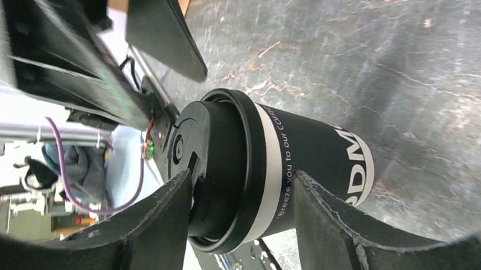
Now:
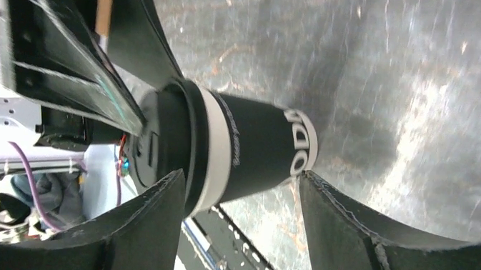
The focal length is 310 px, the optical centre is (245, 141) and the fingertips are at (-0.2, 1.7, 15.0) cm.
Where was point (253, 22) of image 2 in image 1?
[301, 20]
